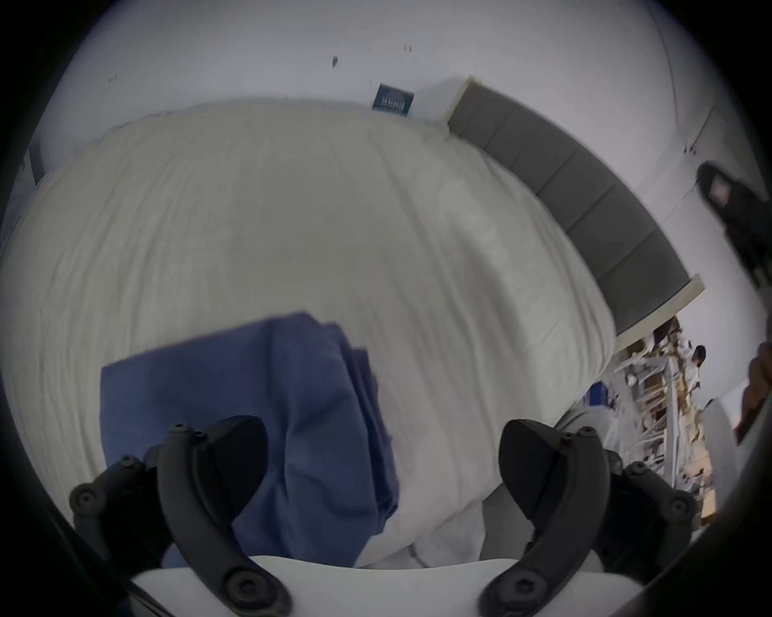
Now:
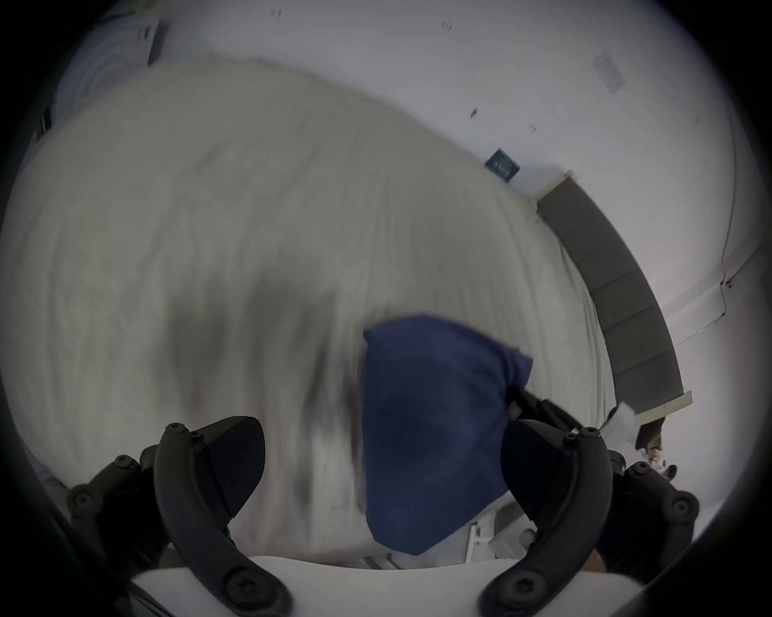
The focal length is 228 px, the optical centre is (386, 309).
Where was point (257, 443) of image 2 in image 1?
on the gripper
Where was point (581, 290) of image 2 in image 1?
[522, 194]
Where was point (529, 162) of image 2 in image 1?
[422, 85]
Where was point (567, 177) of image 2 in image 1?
[470, 83]
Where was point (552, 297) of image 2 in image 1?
[465, 215]
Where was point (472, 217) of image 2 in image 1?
[300, 172]
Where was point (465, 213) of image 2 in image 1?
[286, 172]
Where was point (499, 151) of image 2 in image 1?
[382, 86]
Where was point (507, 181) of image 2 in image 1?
[404, 113]
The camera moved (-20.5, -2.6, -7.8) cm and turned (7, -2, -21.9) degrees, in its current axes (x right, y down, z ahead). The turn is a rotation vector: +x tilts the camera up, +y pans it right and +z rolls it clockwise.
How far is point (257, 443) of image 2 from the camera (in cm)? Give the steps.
Same point in image 1: it moves with the camera, so can't triangulate
Estimated depth ≈ 7.6 cm
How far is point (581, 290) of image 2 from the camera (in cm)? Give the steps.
Same point in image 1: (522, 194)
Lens distortion: too large to triangulate
Estimated depth ≈ 63.2 cm
